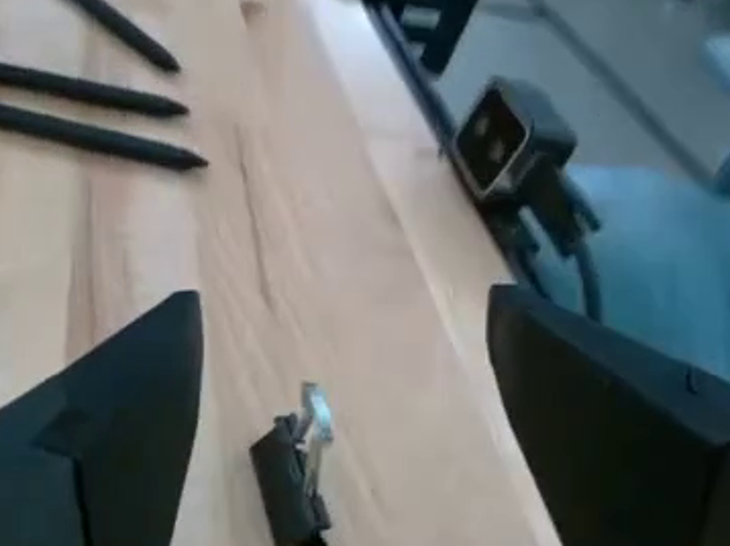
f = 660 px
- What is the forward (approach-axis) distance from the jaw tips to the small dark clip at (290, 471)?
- About 45 mm
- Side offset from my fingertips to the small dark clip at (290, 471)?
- 7 mm to the left
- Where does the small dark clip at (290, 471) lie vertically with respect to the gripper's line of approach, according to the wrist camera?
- 76 mm down
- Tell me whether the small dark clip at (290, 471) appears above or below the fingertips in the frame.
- Below
